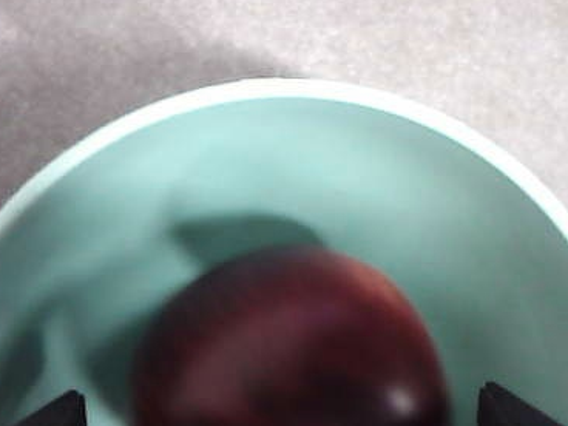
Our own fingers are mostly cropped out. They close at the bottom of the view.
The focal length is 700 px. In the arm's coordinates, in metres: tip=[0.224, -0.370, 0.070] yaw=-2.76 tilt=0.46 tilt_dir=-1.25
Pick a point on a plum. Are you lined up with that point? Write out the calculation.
Plum: at (289, 414)
Going straight down, the gripper lands at: (290, 407)
Gap right in the image ≈ 0.000 m
Gap up in the image ≈ 0.001 m
Image right, in the arm's axes = (cos(yaw), sin(yaw)) = (cos(-2.76), sin(-2.76)) = (-0.928, -0.372)
Image up, in the arm's axes = (-sin(yaw), cos(yaw)) = (0.372, -0.928)
Move = gap right · image right + gap up · image up = 0.000 · (-0.928, -0.372) + 0.001 · (0.372, -0.928) = (0.000, -0.001) m
Target = tip + move = (0.224, -0.370) + (0.000, -0.001) = (0.224, -0.371) m
Distance to move = √(0.000² + (-0.001)²) = 0.001 m
Lined up (within 0.02 m)? 0.001 < 0.02, so yes
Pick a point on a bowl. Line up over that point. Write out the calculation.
Bowl: at (505, 269)
Going straight down, the gripper lands at: (290, 407)
Gap right in the image ≈ 0.045 m
Gap up in the image ≈ 0.025 m
Image right, in the arm's axes = (cos(yaw), sin(yaw)) = (cos(-2.76), sin(-2.76)) = (-0.928, -0.372)
Image up, in the arm's axes = (-sin(yaw), cos(yaw)) = (0.372, -0.928)
Move = gap right · image right + gap up · image up = 0.045 · (-0.928, -0.372) + 0.025 · (0.372, -0.928) = (-0.032, -0.040) m
Target = tip + move = (0.224, -0.370) + (-0.032, -0.040) = (0.192, -0.410) m
Distance to move = √((-0.032)² + (-0.040)²) = 0.051 m
Lined up before the move (within 0.02 m)? 0.051 ≥ 0.02, so no
